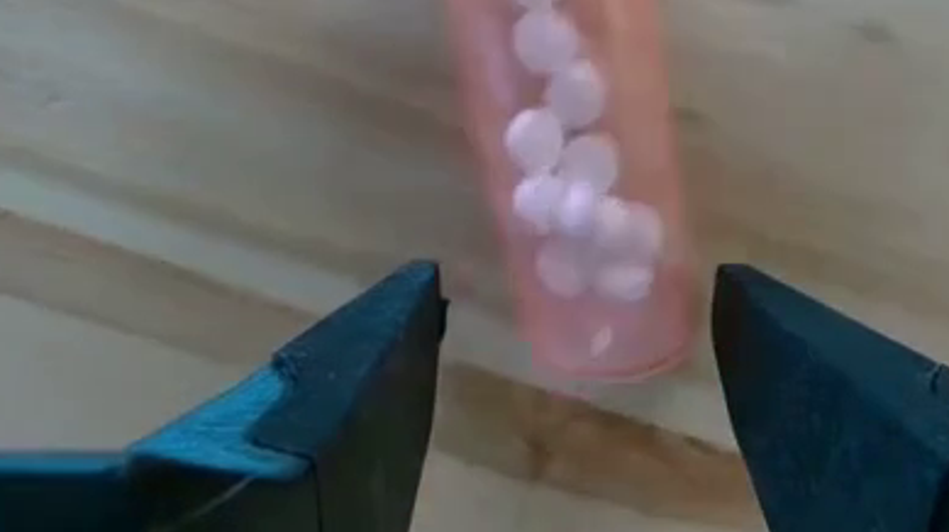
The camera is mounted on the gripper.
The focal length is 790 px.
Estimate the gripper-frame move that brings the fingertips to the orange-pink medicine bottle at [550, 106]. (Unit: centimeters)
=> left: 0.6; up: 2.9; back: 0.3
